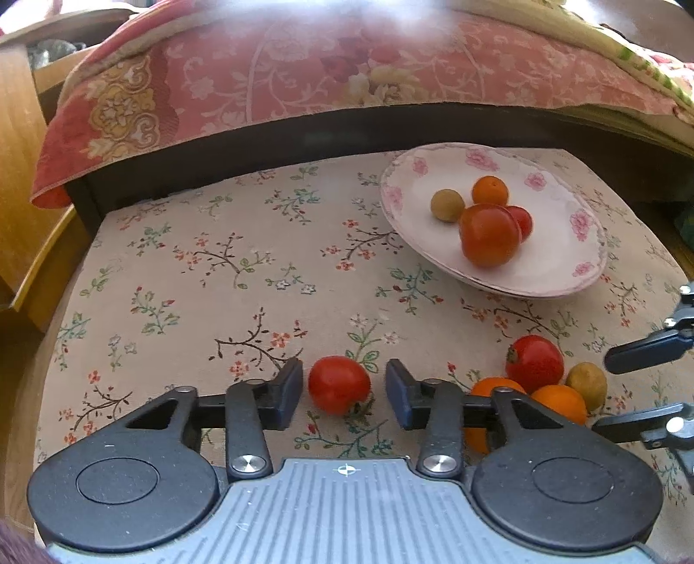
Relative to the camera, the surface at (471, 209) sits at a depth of 0.193 meters.
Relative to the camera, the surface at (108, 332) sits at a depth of 0.183 meters.
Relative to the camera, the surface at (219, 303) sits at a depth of 0.201 meters.
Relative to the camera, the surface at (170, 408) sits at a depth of 0.083 meters.
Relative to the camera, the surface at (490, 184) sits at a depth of 0.230 meters.
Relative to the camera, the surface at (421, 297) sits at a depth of 0.203 meters.
